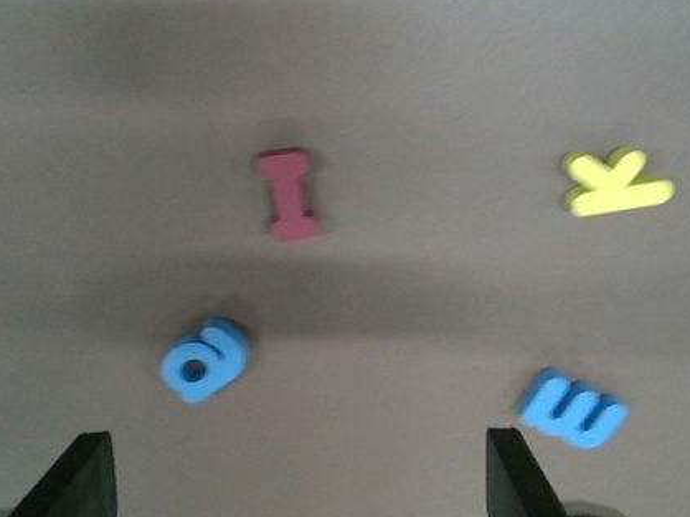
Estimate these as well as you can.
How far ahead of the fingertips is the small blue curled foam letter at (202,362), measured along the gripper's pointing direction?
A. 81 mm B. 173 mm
A. 81 mm
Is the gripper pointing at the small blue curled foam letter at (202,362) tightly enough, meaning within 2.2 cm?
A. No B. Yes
A. No
